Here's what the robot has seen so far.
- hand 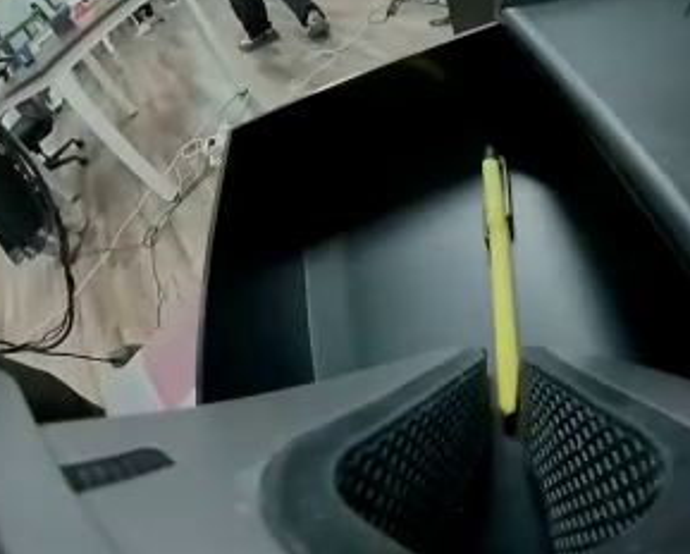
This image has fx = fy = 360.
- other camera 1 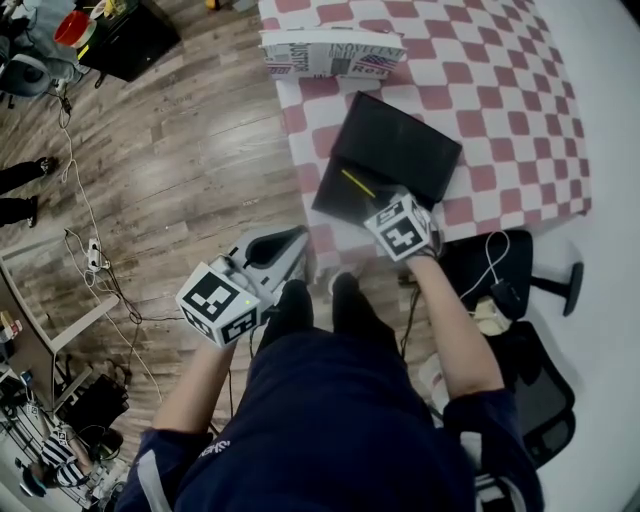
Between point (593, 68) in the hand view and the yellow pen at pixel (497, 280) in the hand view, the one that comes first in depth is point (593, 68) in the hand view.
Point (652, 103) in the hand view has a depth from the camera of 6 cm.
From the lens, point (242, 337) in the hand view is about 12 cm away.
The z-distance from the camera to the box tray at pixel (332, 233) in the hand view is 17 cm.
